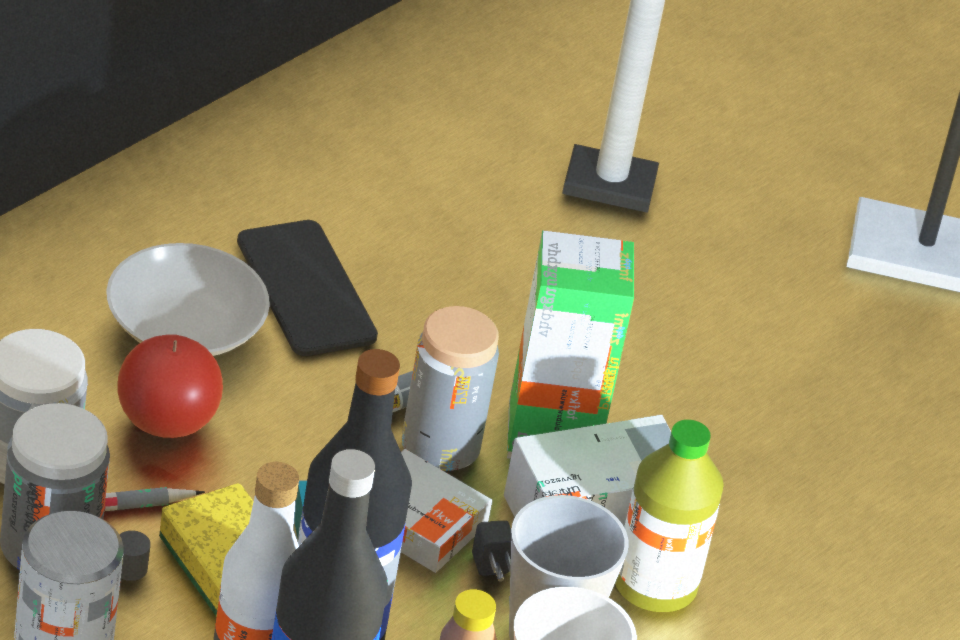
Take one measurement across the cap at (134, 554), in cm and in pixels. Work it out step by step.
Actual span ≈ 3.7 cm
Edges: (134, 531), (136, 579)
Span in pixels = √((136 − 134)² + (579 − 531)²) = 48 px
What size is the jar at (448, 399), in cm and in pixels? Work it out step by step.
Actual span ≈ 13.3 cm
Edges: (436, 466), (465, 307)
Span in pixels = √((465 − 436)² + (466 − 307)²) = 162 px
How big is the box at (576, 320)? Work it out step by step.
Actual span ≈ 16.5 cm
Edges: (555, 431), (593, 237)
Span in pixels = √((593 − 555)² + (431 − 237)²) = 198 px
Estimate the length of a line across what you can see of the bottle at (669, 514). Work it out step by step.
Actual span ≈ 6.7 cm
Edges: (629, 505), (713, 525)
Span in pixels = √((713 − 629)² + (525 − 505)²) = 86 px
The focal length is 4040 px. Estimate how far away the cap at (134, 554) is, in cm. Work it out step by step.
Depth = focal length × actual span / span in pixels = 4040 × 3.7 / 48 = 311.4 cm
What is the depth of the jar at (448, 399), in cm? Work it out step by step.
Depth = focal length × actual span / span in pixels = 4040 × 13.3 / 162 = 331.7 cm
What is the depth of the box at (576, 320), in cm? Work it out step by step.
Depth = focal length × actual span / span in pixels = 4040 × 16.5 / 198 = 336.7 cm
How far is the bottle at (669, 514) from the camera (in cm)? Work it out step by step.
Depth = focal length × actual span / span in pixels = 4040 × 6.7 / 86 = 314.7 cm
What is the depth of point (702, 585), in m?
3.173
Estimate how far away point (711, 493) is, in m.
3.079
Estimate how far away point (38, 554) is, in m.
2.948
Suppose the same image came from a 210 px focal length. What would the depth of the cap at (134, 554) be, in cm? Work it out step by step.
Depth = focal length × actual span / span in pixels = 210 × 3.7 / 48 = 16.2 cm
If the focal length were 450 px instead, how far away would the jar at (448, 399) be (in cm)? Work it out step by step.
Depth = focal length × actual span / span in pixels = 450 × 13.3 / 162 = 36.9 cm
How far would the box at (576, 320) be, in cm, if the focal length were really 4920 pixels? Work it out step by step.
Depth = focal length × actual span / span in pixels = 4920 × 16.5 / 198 = 410.0 cm
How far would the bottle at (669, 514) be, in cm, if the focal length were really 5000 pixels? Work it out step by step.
Depth = focal length × actual span / span in pixels = 5000 × 6.7 / 86 = 389.5 cm
